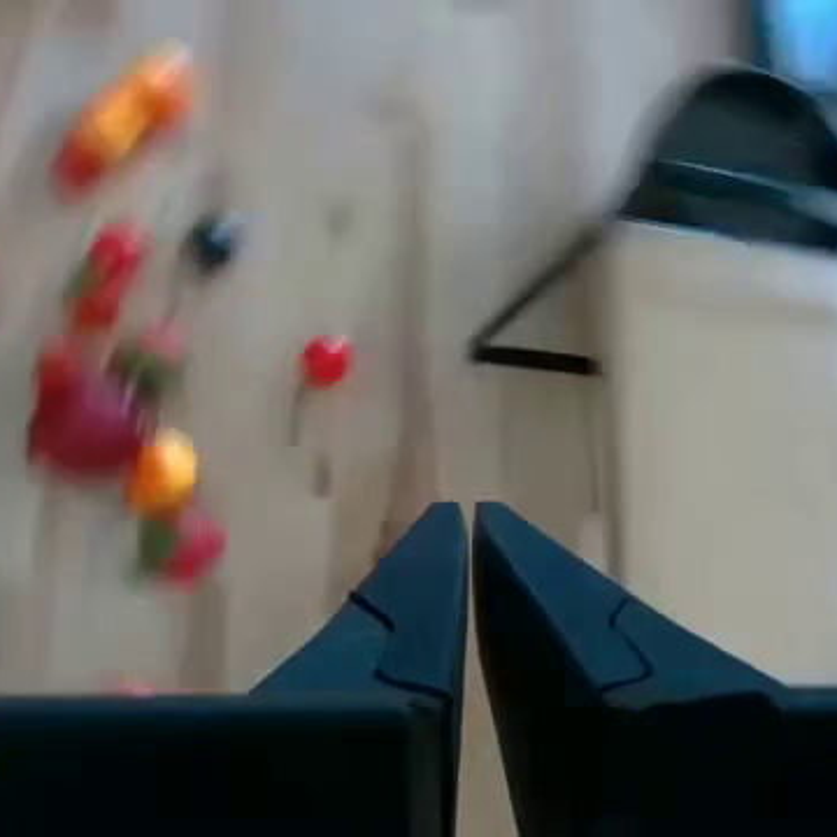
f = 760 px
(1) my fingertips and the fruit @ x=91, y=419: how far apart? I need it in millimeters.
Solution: approximately 256 mm
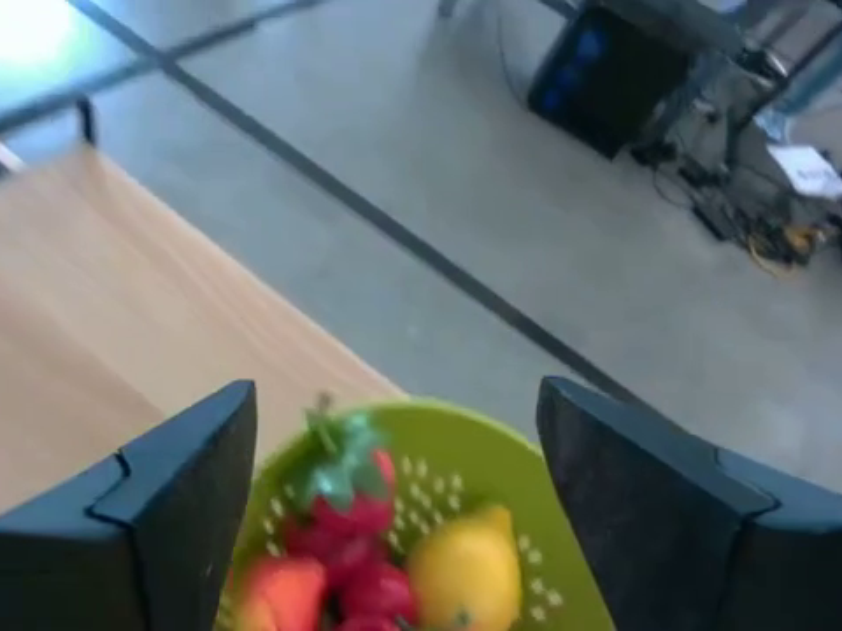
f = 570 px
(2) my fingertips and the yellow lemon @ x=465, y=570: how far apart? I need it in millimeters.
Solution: approximately 121 mm
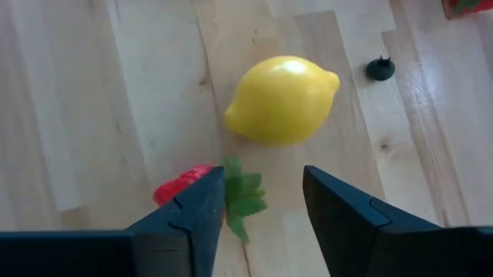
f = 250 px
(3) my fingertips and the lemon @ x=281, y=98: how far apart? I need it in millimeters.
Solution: approximately 36 mm
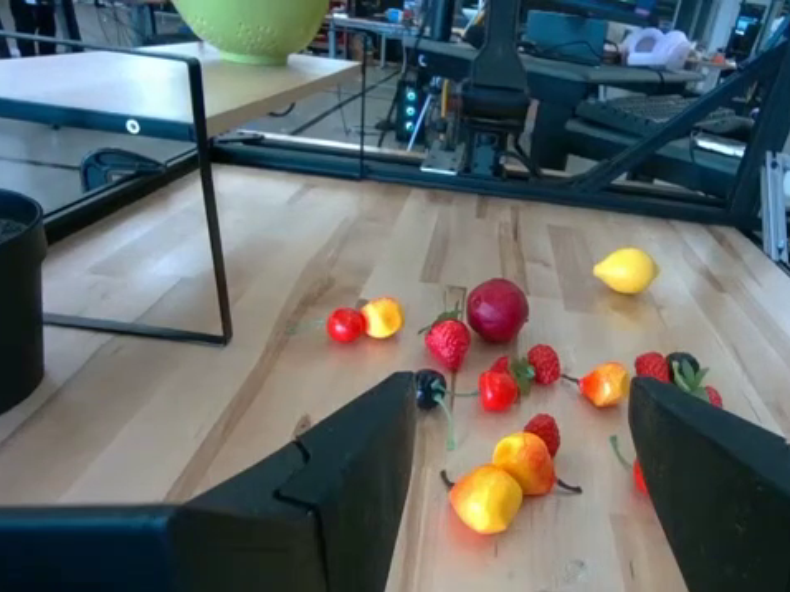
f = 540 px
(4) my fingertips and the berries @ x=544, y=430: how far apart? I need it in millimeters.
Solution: approximately 204 mm
